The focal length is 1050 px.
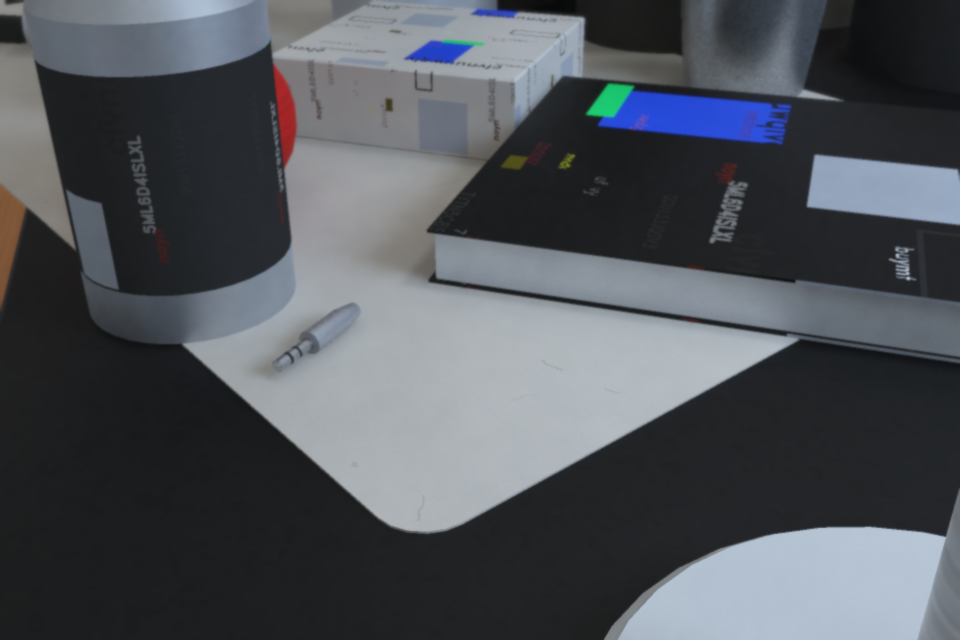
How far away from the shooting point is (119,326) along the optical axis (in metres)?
0.289

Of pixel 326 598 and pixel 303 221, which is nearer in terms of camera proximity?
pixel 326 598

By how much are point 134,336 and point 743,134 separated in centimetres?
22.2

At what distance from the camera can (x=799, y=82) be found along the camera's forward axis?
18.39 inches

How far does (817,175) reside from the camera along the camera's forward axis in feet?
1.129

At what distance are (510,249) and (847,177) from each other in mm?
120

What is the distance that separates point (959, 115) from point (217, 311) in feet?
0.933

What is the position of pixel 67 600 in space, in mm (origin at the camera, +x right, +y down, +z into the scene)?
(-80, 55, 205)

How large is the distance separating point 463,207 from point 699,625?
0.568ft

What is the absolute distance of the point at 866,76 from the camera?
0.499 m

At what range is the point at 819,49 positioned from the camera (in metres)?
0.540

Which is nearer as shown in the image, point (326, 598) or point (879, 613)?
point (879, 613)

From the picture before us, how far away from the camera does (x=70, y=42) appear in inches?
9.78

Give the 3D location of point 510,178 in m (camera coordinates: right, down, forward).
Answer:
(0.010, -0.046, 0.343)

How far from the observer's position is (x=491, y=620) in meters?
0.200

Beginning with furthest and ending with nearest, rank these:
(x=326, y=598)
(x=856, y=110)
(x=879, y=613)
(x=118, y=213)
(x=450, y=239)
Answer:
(x=856, y=110) > (x=450, y=239) > (x=118, y=213) > (x=326, y=598) > (x=879, y=613)

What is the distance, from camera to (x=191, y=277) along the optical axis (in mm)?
279

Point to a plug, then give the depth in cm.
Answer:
(319,335), 28.0 cm
